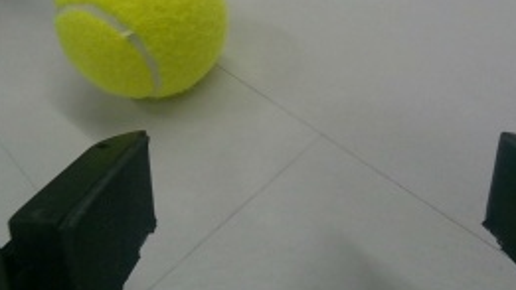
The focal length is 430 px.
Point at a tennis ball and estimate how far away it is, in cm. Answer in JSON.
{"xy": [139, 20], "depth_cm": 14.8}
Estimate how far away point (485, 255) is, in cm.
13.9
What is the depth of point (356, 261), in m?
0.140
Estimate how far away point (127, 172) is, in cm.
8.2
